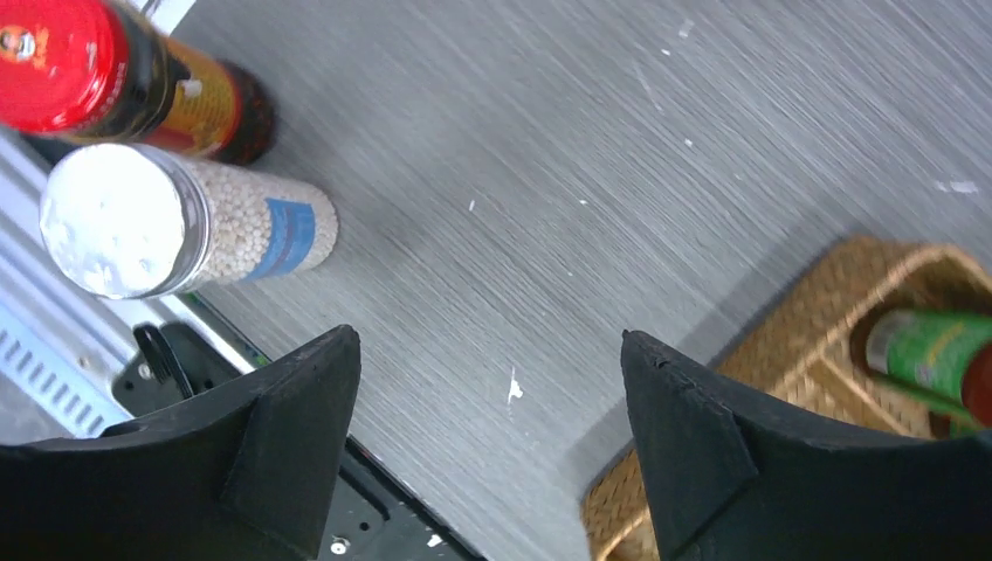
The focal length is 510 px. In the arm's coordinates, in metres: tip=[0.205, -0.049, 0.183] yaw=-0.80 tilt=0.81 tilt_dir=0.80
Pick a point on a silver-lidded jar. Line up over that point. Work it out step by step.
Silver-lidded jar: pixel (166, 222)
Where the gripper would land: (499, 294)
Error right in the picture ≈ -0.115 m
Error up in the picture ≈ 0.038 m
Picture right, in the arm's axes = (cos(yaw), sin(yaw)) = (cos(-0.80), sin(-0.80)) = (0.697, -0.717)
Picture up, in the arm's axes = (-sin(yaw), cos(yaw)) = (0.717, 0.697)
Move = error right × picture right + error up × picture up = -0.115 × (0.697, -0.717) + 0.038 × (0.717, 0.697) = (-0.053, 0.109) m
Target = tip + move = (0.205, -0.049) + (-0.053, 0.109) = (0.152, 0.060) m
Length of the move = √((-0.053)² + 0.109²) = 0.121 m
Already lined up (within 0.02 m)? 0.121 ≥ 0.02, so no
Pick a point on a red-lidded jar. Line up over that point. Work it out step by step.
Red-lidded jar: pixel (104, 82)
Where the gripper would land: (499, 294)
Error right in the picture ≈ -0.148 m
Error up in the picture ≈ 0.093 m
Picture right, in the arm's axes = (cos(yaw), sin(yaw)) = (cos(-0.80), sin(-0.80)) = (0.697, -0.717)
Picture up, in the arm's axes = (-sin(yaw), cos(yaw)) = (0.717, 0.697)
Move = error right × picture right + error up × picture up = -0.148 × (0.697, -0.717) + 0.093 × (0.717, 0.697) = (-0.036, 0.171) m
Target = tip + move = (0.205, -0.049) + (-0.036, 0.171) = (0.169, 0.122) m
Length of the move = √((-0.036)² + 0.171²) = 0.175 m
Already lined up (within 0.02 m)? 0.175 ≥ 0.02, so no
